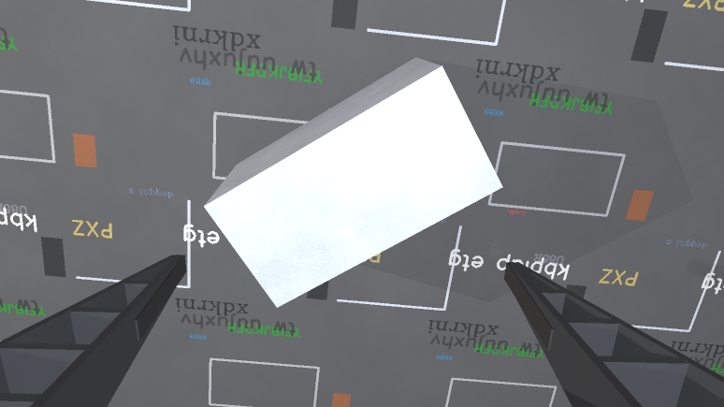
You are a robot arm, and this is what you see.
To reach the point at column 267, row 50, the hand has to go left.
Seen from the gripper's frame, the fingertips reach the block by moving 3 millimeters right, 7 millimeters up and 70 millimeters forward.
The forward offset of the point at column 261, row 30 from the gripper's fingertips along the approach axis is 146 millimeters.
The camera is separated from the point at column 267, row 50 by 278 millimeters.
I need to move sideways to line up with the point at column 261, row 30, and the move is 47 millimeters left.
To point straight at the point at column 261, row 30, the robot's hand shifts in its camera picture up.
Aiming the end effector at the point at column 267, row 50 requires, in the camera image, a move up.
